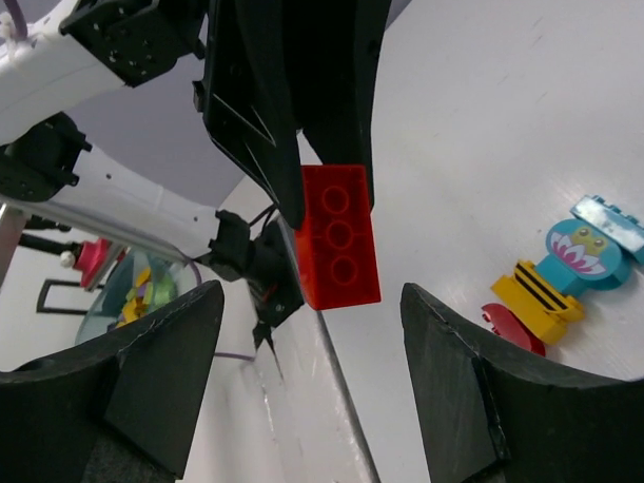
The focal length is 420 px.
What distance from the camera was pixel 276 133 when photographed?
18.0 cm

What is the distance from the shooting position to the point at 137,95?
0.728 metres

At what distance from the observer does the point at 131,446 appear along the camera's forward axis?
0.267 ft

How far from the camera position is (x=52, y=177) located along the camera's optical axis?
0.427 m

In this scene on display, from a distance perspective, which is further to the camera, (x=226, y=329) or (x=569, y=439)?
(x=226, y=329)

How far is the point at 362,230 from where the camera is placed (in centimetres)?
18.9

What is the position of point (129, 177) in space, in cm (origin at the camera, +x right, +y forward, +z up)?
(-23.5, 50.2, 7.7)

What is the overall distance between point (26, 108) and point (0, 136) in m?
0.056

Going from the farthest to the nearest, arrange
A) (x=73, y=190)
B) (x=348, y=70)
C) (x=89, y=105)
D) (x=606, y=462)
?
1. (x=89, y=105)
2. (x=73, y=190)
3. (x=348, y=70)
4. (x=606, y=462)

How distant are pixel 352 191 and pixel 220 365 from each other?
0.626m

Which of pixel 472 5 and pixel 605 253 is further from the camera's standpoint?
pixel 472 5

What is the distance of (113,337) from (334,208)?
0.114m

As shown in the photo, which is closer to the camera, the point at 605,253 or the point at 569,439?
the point at 569,439

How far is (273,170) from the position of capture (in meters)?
0.191

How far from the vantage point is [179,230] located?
1.792ft

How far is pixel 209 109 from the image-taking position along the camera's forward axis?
0.206 m

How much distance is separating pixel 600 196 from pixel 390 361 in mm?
270

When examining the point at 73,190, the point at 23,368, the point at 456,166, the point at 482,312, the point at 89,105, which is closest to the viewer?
the point at 23,368

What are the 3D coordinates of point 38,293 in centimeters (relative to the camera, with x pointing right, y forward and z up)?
(-139.8, 203.5, -25.7)

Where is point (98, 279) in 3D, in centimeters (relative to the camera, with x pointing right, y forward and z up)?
(-80.7, 149.3, -13.9)

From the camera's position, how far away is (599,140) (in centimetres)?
39.0

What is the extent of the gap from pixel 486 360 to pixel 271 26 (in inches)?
6.01

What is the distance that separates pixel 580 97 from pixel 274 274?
18.49 inches
